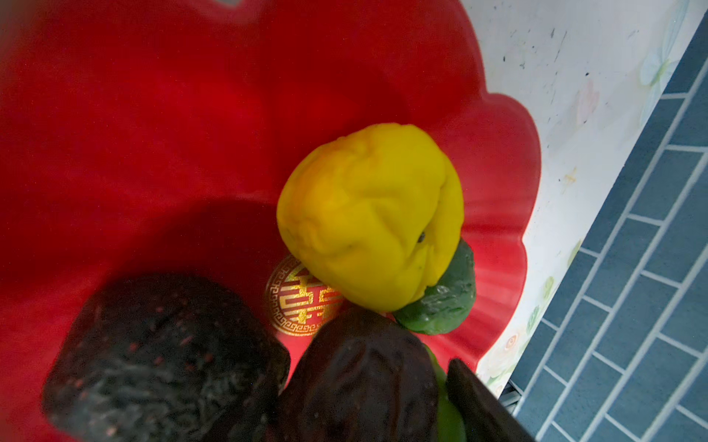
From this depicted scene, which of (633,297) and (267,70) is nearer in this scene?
(267,70)

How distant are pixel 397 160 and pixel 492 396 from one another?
0.070 metres

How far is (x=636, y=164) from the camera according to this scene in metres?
0.361

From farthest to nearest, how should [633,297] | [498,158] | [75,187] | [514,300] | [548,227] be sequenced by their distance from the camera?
[633,297] > [548,227] > [514,300] > [498,158] > [75,187]

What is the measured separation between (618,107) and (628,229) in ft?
0.627

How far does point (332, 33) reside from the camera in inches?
2.87

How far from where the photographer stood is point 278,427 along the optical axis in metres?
0.068

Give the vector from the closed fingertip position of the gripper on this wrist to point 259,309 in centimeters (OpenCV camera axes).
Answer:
(-5.3, -1.1, 3.8)

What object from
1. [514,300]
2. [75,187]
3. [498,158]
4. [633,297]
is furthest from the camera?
[633,297]

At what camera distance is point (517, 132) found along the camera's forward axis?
114 millimetres

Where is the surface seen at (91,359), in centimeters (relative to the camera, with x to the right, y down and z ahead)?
(-6.8, 3.0, 6.3)

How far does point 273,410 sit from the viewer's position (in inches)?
3.38

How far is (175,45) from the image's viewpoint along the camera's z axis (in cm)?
6.4

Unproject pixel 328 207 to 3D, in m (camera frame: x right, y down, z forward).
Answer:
(-0.008, -0.006, 0.067)

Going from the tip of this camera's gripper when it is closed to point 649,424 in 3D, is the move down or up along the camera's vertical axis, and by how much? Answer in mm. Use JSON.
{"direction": "down", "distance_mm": 177}

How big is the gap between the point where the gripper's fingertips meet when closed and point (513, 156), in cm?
11.8

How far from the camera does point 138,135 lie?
68mm

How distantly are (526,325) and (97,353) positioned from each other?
0.413 meters

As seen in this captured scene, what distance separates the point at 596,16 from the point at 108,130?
0.306 meters

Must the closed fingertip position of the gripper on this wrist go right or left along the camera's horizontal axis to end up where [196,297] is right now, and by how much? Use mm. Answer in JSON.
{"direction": "left", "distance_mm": 54}

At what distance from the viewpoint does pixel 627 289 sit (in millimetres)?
344

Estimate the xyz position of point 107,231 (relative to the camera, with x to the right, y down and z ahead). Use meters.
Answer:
(-0.077, 0.000, 0.075)

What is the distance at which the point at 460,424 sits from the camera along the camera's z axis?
0.078m

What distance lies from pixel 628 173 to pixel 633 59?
0.198m

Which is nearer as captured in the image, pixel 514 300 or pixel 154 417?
pixel 154 417

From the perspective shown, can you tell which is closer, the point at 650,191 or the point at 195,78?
the point at 195,78
